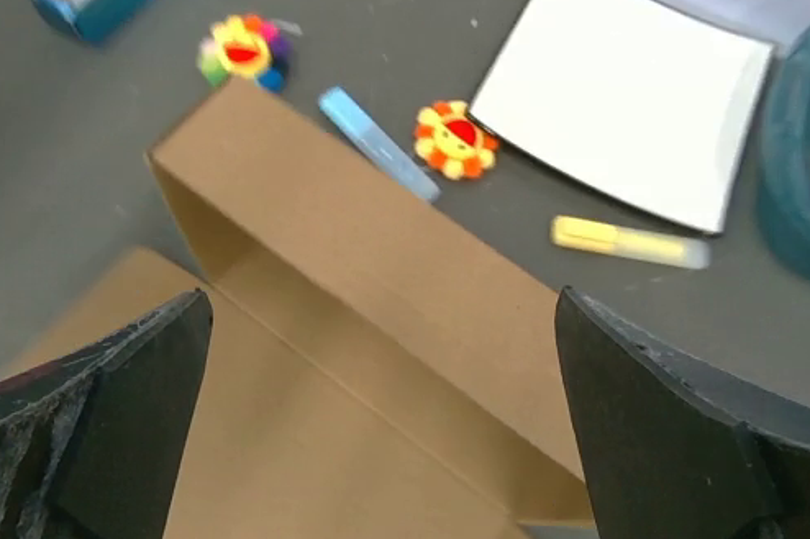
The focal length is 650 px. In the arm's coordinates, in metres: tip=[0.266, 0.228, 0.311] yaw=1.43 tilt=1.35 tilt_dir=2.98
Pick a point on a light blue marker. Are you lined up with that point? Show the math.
Light blue marker: at (338, 105)
Where the gripper would land, going straight down: (354, 458)
Offset right in the image ≈ -0.020 m
Offset up in the image ≈ 0.257 m
Image right, in the arm's axes = (cos(yaw), sin(yaw)) = (cos(1.43), sin(1.43)) = (0.140, 0.990)
Image up, in the arm's axes = (-sin(yaw), cos(yaw)) = (-0.990, 0.140)
Move = offset right × image right + offset up × image up = -0.020 × (0.140, 0.990) + 0.257 × (-0.990, 0.140) = (-0.257, 0.016) m
Goal = tip + move = (0.266, 0.228) + (-0.257, 0.016) = (0.009, 0.244) m
Distance to move = √((-0.257)² + 0.016²) = 0.257 m
Lined up (within 0.02 m)? 0.257 ≥ 0.02, so no
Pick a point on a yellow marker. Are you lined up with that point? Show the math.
Yellow marker: at (574, 235)
Where the gripper would land, going straight down: (354, 458)
Offset right in the image ≈ 0.158 m
Offset up in the image ≈ 0.155 m
Image right, in the arm's axes = (cos(yaw), sin(yaw)) = (cos(1.43), sin(1.43)) = (0.140, 0.990)
Image up, in the arm's axes = (-sin(yaw), cos(yaw)) = (-0.990, 0.140)
Move = offset right × image right + offset up × image up = 0.158 × (0.140, 0.990) + 0.155 × (-0.990, 0.140) = (-0.131, 0.178) m
Goal = tip + move = (0.266, 0.228) + (-0.131, 0.178) = (0.135, 0.406) m
Distance to move = √((-0.131)² + 0.178²) = 0.221 m
Lined up (within 0.02 m)? 0.221 ≥ 0.02, so no
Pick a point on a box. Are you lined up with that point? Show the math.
Box: at (377, 439)
Where the gripper would land, going straight down: (354, 458)
Offset right in the image ≈ 0.016 m
Offset up in the image ≈ 0.011 m
Image right, in the arm's axes = (cos(yaw), sin(yaw)) = (cos(1.43), sin(1.43)) = (0.140, 0.990)
Image up, in the arm's axes = (-sin(yaw), cos(yaw)) = (-0.990, 0.140)
Move = offset right × image right + offset up × image up = 0.016 × (0.140, 0.990) + 0.011 × (-0.990, 0.140) = (-0.009, 0.017) m
Goal = tip + move = (0.266, 0.228) + (-0.009, 0.017) = (0.257, 0.245) m
Distance to move = √((-0.009)² + 0.017²) = 0.019 m
Lined up (within 0.02 m)? 0.019 < 0.02, so yes
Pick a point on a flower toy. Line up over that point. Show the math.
Flower toy: at (451, 144)
Where the gripper would land, going straight down: (354, 458)
Offset right in the image ≈ 0.068 m
Offset up in the image ≈ 0.225 m
Image right, in the arm's axes = (cos(yaw), sin(yaw)) = (cos(1.43), sin(1.43)) = (0.140, 0.990)
Image up, in the arm's axes = (-sin(yaw), cos(yaw)) = (-0.990, 0.140)
Move = offset right × image right + offset up × image up = 0.068 × (0.140, 0.990) + 0.225 × (-0.990, 0.140) = (-0.213, 0.099) m
Goal = tip + move = (0.266, 0.228) + (-0.213, 0.099) = (0.053, 0.327) m
Distance to move = √((-0.213)² + 0.099²) = 0.235 m
Lined up before moving (within 0.02 m)? 0.235 ≥ 0.02, so no
